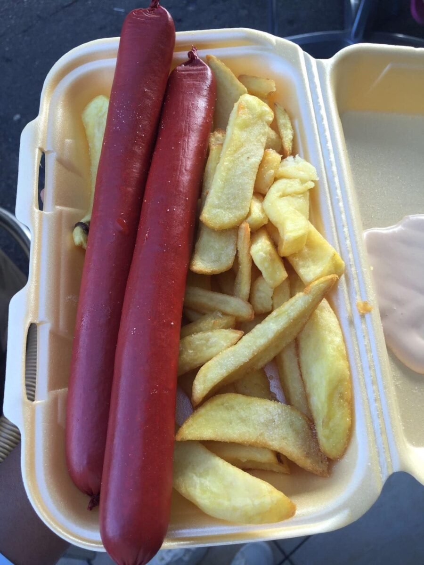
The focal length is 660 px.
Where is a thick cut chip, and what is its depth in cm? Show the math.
Position in the image: (327, 379)
Endpoints: (322, 300), (336, 458)
Size in pixels = √((336 − 322)² + (458 − 300)²) = 159 px
Actual size ≈ 6.9 cm
Distance = focal length × actual size ÷ size in pixels = 660 × 6.9 ÷ 159 = 28.6 cm
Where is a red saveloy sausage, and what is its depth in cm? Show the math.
Position in the image: (113, 235)
Endpoints: (89, 506), (153, 1)
Size in pixels = √((153 − 89)² + (506 − 1)²) = 509 px
Actual size ≈ 23.4 cm
Distance = focal length × actual size ÷ size in pixels = 660 × 23.4 ÷ 509 = 30.3 cm
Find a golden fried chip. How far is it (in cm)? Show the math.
Position in the image: (256, 427)
Endpoints: (193, 412), (324, 456)
Size in pixels = √((324 − 193)² + (456 − 412)²) = 138 px
Actual size ≈ 5.9 cm
Distance = focal length × actual size ÷ size in pixels = 660 × 5.9 ÷ 138 = 28.2 cm
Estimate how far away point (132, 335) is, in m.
0.275
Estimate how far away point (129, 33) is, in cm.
32.4
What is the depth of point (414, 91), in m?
0.383
